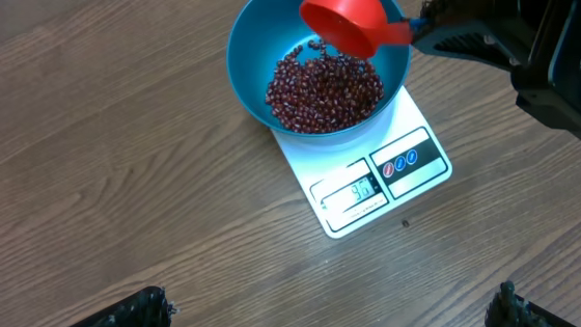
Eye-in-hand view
pre-approach end effector alignment for the blue bowl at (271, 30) - 7cm left and 7cm up
lateral move to align with the white scale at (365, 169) - 3cm right
sideways and up-down TCP shift to the red measuring scoop - 1cm right and 7cm up
approach-axis distance from fingertips to the white scale - 26cm
